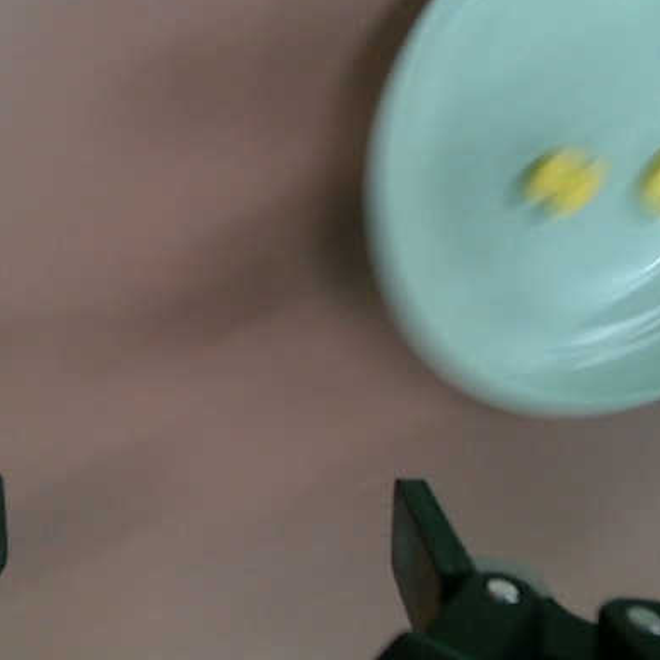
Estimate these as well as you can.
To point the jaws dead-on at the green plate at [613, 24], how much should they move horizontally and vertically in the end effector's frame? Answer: 141 mm right, then 132 mm up
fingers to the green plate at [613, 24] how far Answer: 210 mm
